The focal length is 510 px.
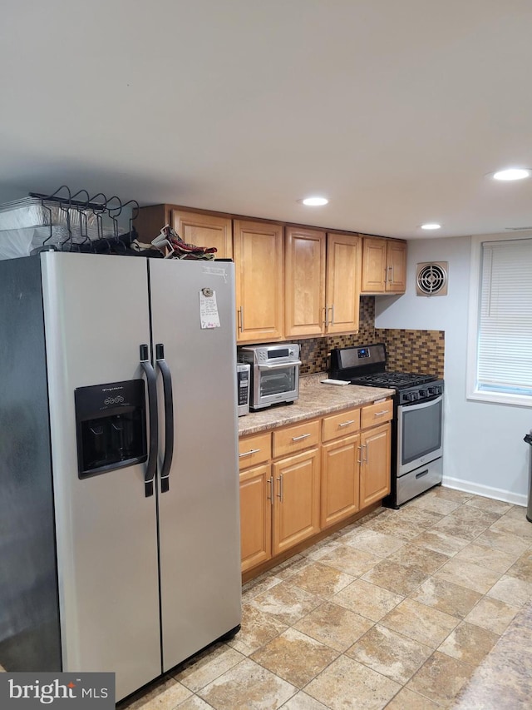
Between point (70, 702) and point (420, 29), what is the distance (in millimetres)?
2372

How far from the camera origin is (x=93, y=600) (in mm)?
1928

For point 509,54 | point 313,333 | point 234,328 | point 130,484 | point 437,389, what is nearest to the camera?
point 509,54

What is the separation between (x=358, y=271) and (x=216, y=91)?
9.64 ft

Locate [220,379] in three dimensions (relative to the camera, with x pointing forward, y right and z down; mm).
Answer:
(2314, -204, 109)

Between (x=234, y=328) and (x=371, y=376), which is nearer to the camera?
(x=234, y=328)

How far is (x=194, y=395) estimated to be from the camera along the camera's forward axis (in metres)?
2.22

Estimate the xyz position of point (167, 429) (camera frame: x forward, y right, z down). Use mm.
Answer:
(2084, -400, 300)

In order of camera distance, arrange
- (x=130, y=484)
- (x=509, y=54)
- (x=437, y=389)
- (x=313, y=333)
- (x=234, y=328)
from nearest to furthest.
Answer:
(x=509, y=54) → (x=130, y=484) → (x=234, y=328) → (x=313, y=333) → (x=437, y=389)

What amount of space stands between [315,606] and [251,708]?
0.79 m

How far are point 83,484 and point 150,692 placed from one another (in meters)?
1.03

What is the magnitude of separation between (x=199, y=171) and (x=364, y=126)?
0.76 m

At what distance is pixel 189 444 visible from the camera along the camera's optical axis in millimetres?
2215

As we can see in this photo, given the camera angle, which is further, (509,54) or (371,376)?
(371,376)

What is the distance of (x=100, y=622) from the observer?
6.41ft

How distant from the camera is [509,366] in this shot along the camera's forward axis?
426cm

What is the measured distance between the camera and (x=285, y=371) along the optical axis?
344 centimetres

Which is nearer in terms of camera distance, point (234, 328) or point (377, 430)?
point (234, 328)

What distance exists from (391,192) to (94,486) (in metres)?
1.89

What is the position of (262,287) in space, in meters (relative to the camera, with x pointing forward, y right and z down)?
(3.26, -0.02, -0.43)

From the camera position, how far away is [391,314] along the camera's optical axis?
4836mm

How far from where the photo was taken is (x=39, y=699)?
1.97 m

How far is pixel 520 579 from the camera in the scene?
3.06 m
